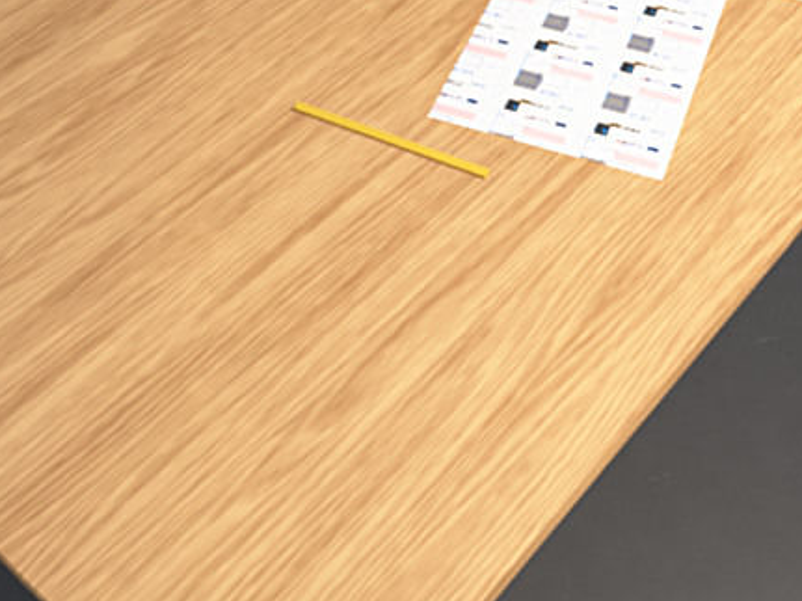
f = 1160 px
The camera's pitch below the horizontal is 55 degrees.
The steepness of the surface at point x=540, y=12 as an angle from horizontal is 0 degrees.
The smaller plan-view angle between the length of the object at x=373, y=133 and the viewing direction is 59 degrees.
